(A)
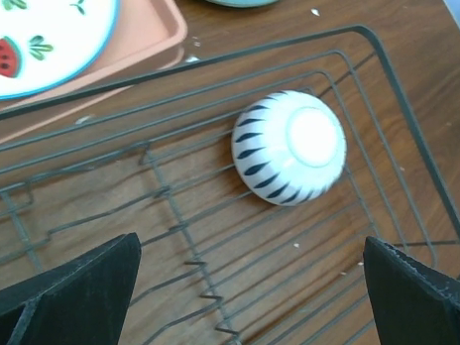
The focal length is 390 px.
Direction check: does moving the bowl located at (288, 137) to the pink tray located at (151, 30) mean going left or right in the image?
left
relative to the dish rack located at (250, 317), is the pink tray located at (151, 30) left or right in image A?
left
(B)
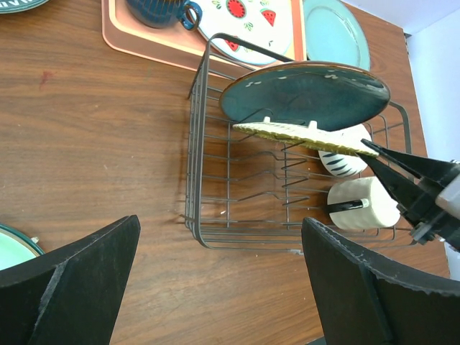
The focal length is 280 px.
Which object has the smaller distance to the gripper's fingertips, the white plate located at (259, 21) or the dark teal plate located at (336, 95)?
the dark teal plate
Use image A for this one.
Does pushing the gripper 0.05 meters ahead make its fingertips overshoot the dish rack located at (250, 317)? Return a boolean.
false
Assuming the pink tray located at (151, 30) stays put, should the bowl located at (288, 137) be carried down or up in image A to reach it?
up
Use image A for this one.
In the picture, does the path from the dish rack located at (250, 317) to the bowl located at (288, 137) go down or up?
up
